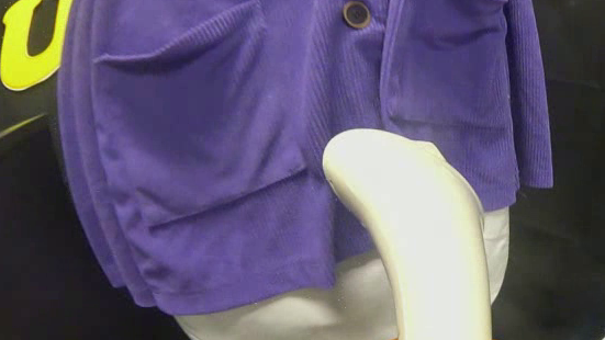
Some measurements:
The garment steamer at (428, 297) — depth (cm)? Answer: 10.8
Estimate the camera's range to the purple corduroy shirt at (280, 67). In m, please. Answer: 0.224
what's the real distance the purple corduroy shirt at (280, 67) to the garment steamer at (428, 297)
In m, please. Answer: 0.179
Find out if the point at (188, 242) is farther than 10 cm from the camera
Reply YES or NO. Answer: YES
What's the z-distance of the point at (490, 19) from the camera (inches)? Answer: 7.9
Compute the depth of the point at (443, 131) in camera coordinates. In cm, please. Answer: 23.7
